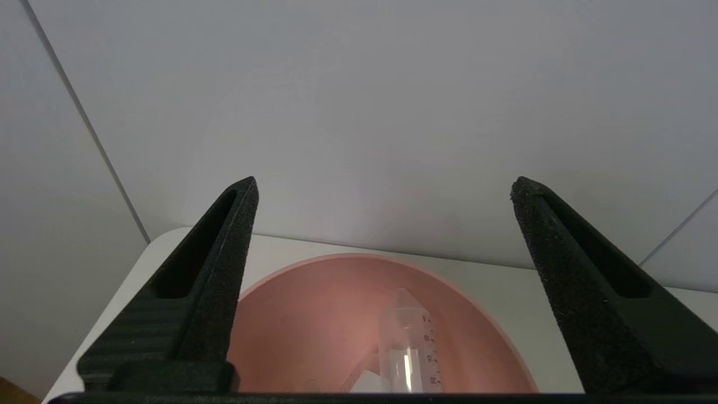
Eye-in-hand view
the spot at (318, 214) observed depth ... 27.5 cm.
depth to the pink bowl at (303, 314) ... 20.3 cm.
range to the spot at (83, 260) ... 33.9 cm.
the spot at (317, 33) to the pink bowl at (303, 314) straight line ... 15.0 cm.
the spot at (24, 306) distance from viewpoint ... 41.9 cm.
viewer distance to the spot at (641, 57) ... 17.5 cm.
